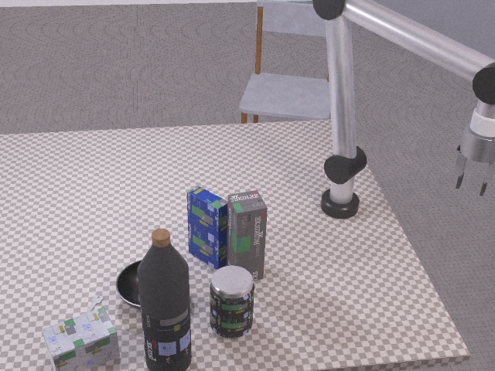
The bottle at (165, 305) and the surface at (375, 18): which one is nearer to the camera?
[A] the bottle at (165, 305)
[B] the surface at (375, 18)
A
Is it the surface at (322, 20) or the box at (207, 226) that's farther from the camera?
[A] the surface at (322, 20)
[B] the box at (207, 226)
A
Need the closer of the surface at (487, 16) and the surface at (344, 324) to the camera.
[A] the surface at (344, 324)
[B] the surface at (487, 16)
A
